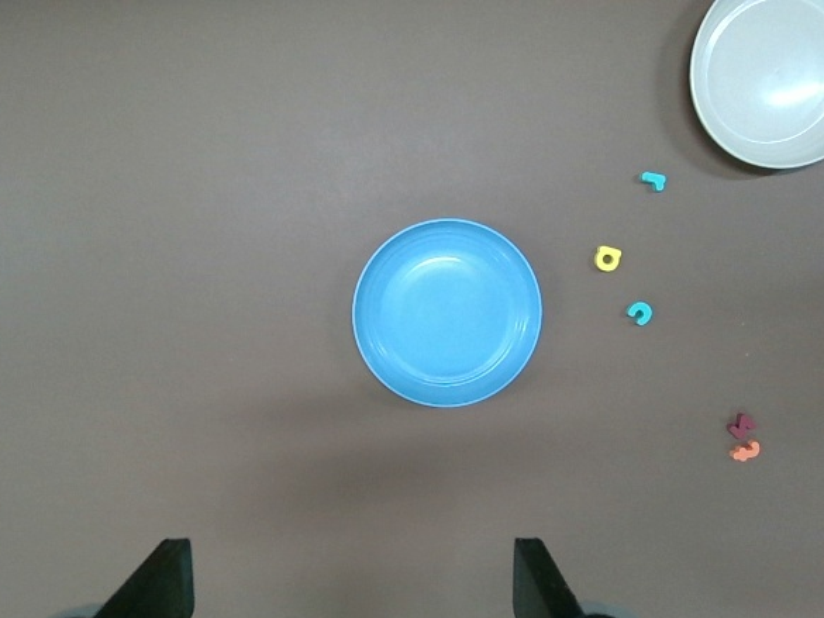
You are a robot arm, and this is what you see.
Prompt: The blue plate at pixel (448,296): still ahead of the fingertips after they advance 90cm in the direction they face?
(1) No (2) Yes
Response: (1) No

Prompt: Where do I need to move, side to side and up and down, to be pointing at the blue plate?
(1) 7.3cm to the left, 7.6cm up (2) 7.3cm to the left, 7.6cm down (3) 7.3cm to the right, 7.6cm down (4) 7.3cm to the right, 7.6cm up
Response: (4) 7.3cm to the right, 7.6cm up

